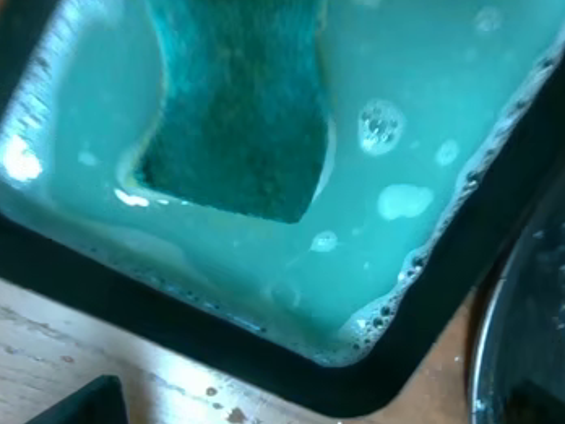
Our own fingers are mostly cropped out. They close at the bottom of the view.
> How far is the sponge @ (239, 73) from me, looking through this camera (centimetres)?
18.2 cm.
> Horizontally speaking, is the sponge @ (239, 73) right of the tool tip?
No.
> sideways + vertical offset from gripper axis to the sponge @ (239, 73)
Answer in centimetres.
Left: 2.6 cm, up: 3.7 cm.
